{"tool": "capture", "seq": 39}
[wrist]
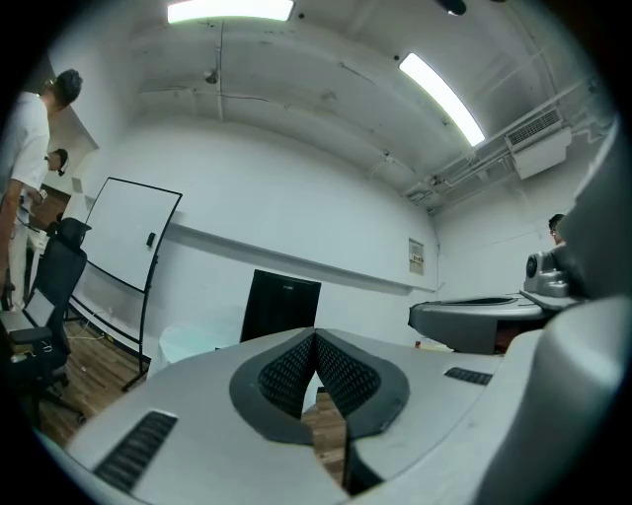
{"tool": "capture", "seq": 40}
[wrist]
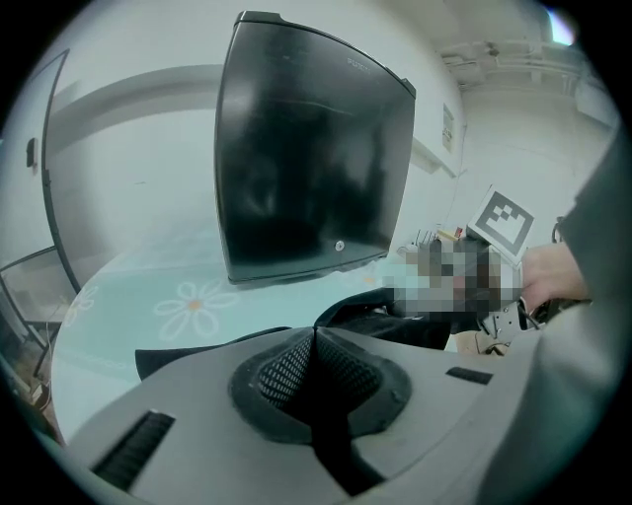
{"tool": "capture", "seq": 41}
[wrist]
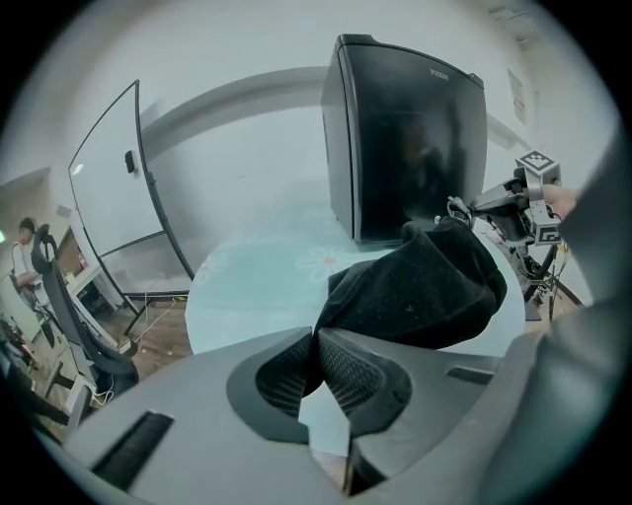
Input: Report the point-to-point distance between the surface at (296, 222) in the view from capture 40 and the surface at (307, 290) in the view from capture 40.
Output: I'd say 0.4 feet.
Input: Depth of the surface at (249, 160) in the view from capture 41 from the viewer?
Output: Around 2.4 feet.
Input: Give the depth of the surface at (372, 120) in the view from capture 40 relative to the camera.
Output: Somewhere near 0.7 feet.
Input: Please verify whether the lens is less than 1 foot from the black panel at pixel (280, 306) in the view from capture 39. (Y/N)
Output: N
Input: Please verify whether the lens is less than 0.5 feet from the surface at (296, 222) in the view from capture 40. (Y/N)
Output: N
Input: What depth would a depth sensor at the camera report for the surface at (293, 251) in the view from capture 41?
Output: About 1.3 feet.
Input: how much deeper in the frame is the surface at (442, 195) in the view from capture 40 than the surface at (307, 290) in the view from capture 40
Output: My estimate is 5.0 feet.
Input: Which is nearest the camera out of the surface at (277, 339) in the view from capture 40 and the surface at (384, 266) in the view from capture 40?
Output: The surface at (277, 339) in the view from capture 40 is closest.
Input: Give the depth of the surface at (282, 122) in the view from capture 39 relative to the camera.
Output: I'd say 4.9 feet.
